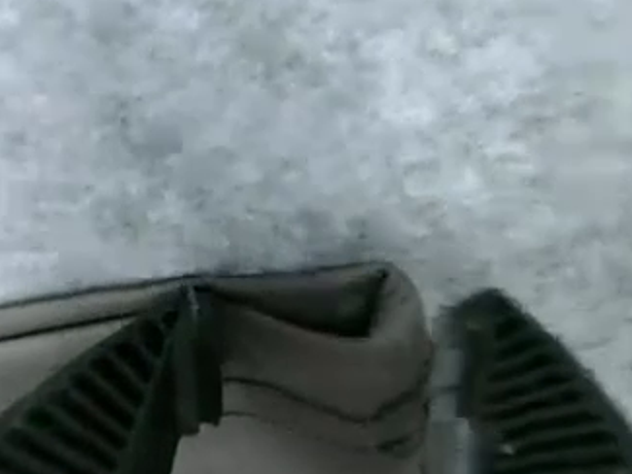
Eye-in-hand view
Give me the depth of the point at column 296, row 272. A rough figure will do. approx. 0.12 metres
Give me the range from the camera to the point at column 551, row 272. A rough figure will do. approx. 0.12 metres
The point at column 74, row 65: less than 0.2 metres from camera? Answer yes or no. yes
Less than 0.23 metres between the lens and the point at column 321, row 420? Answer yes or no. yes
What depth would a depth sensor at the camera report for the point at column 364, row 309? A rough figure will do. approx. 0.12 metres
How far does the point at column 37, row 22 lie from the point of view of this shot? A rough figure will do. approx. 0.10 metres
